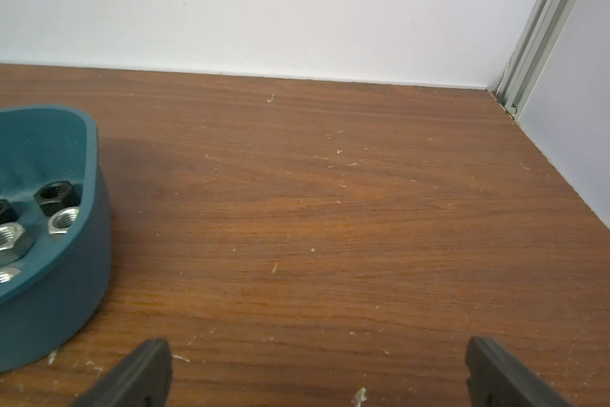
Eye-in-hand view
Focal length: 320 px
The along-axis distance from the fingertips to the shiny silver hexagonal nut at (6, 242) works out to 11.4 centimetres.
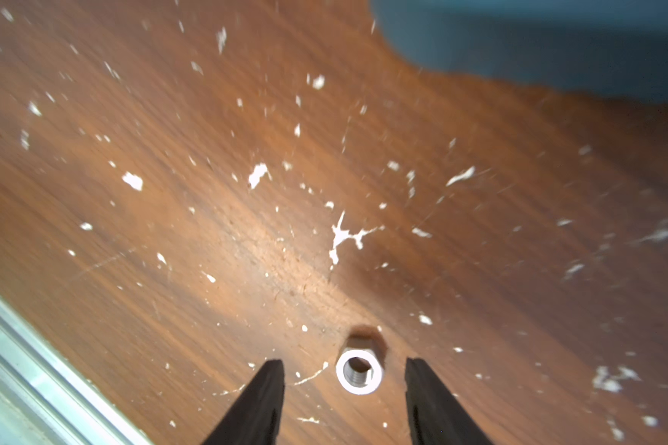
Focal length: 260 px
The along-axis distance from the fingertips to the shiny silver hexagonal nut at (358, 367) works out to 3.3 centimetres.
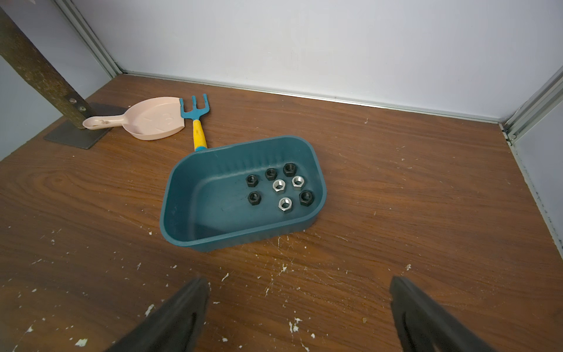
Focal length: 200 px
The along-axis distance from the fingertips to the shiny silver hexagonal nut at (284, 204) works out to 24.5 centimetres.
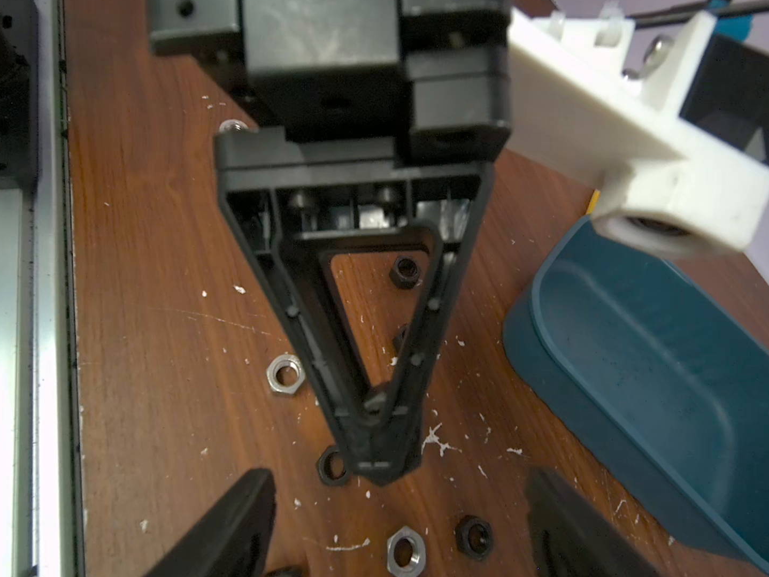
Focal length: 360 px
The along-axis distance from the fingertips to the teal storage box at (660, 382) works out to 20.5 centimetres.
